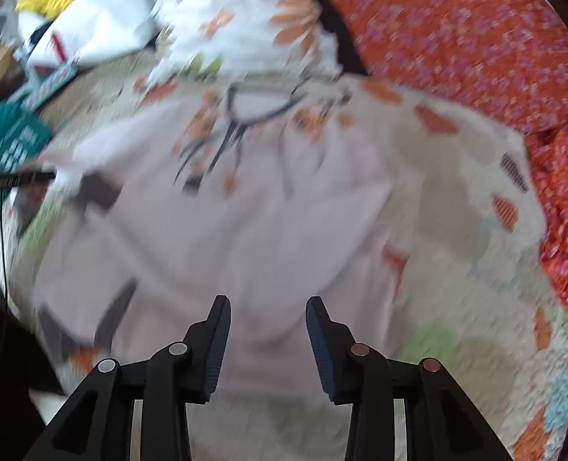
### The spot at pixel (384, 167) to the spot at pixel (370, 288), how far, in mm?
151 millimetres

### The spot at pixel (350, 188): less than 150 millimetres from camera? Yes or no?
no

### Given the spot at pixel (370, 288) and the spot at pixel (455, 216), return the one closer to the camera.
the spot at pixel (370, 288)

### Measure how far the spot at pixel (455, 216) and the spot at pixel (269, 360) are from each other. Answer in mm.
251 millimetres

### Of the spot at pixel (384, 167) and the spot at pixel (269, 360), which is a longer way from the camera?
the spot at pixel (384, 167)

### closer to camera: the spot at pixel (152, 42) or the spot at pixel (188, 218)?
the spot at pixel (188, 218)

### How far apart are the spot at pixel (152, 42) and the spot at pixel (350, 188) in real space, point to point, in mm?
788 millimetres

